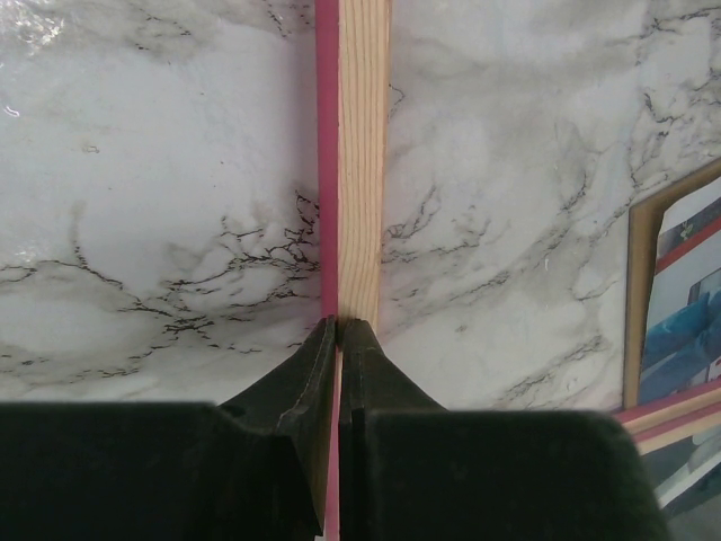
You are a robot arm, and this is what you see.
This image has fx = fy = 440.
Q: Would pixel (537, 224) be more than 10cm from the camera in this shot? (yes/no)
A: Yes.
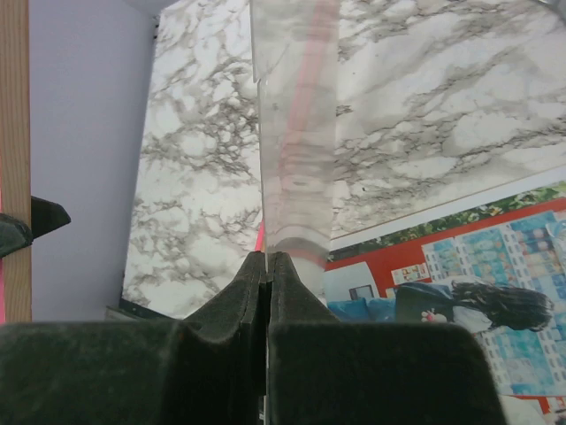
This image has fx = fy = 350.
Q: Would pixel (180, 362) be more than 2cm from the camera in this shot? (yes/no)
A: Yes.
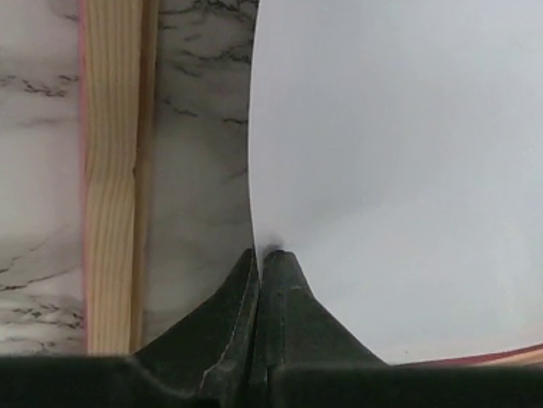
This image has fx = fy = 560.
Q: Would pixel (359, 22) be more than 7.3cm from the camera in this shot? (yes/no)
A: Yes.
